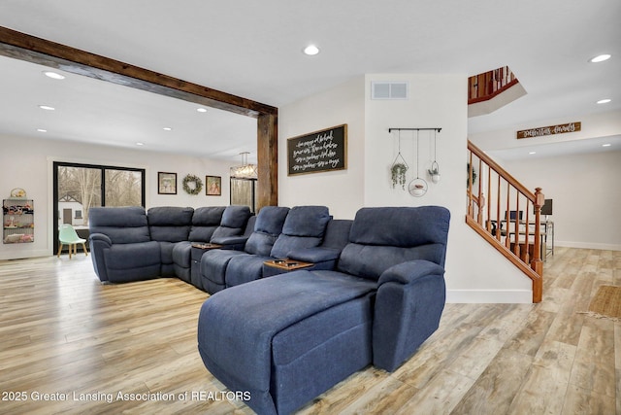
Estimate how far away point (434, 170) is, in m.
3.203
